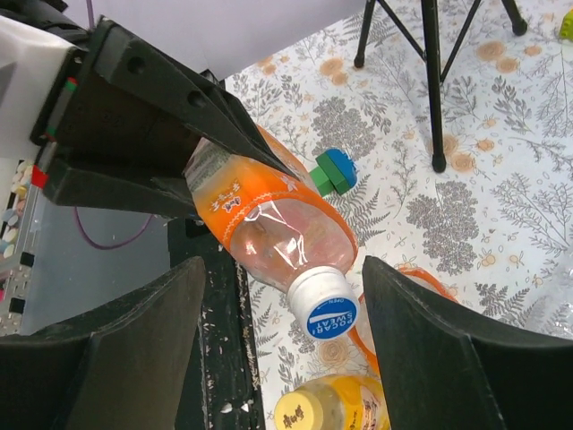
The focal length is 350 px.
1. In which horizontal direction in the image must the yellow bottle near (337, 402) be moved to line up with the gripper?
left
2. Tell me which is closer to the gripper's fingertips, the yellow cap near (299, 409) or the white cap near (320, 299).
white cap
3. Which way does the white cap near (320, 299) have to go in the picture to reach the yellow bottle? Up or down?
down
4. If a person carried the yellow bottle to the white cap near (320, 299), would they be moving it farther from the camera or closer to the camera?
closer
